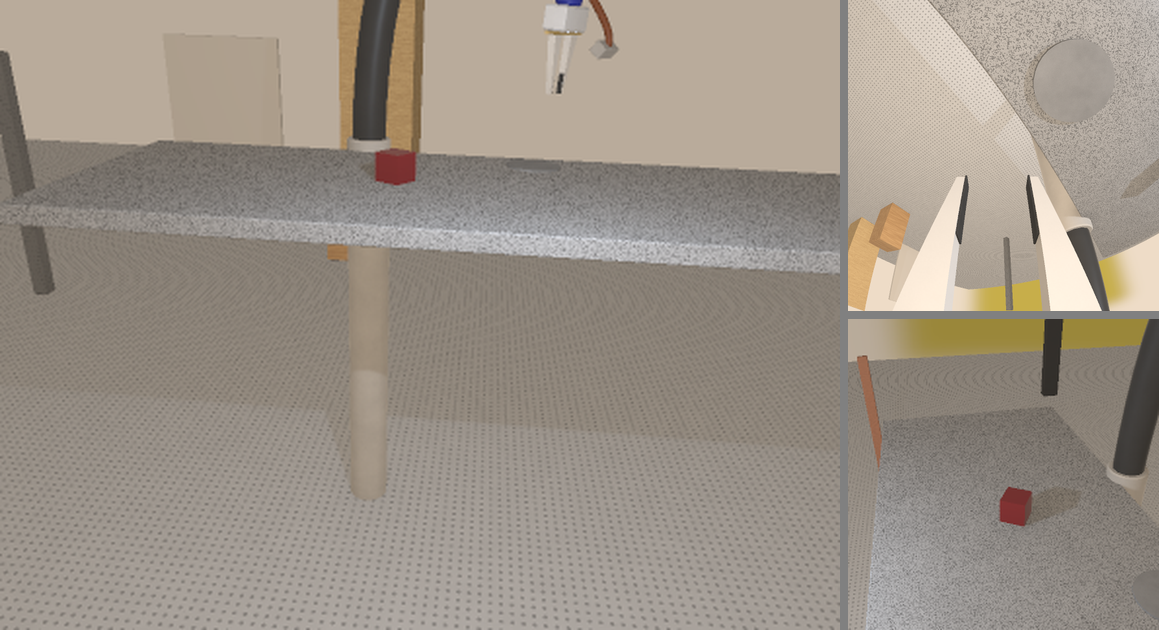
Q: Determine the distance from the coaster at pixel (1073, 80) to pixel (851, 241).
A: Just about 274.1 cm.
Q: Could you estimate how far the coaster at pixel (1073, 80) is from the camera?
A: Approximately 18.8 cm.
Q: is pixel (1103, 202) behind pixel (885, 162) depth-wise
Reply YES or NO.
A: NO
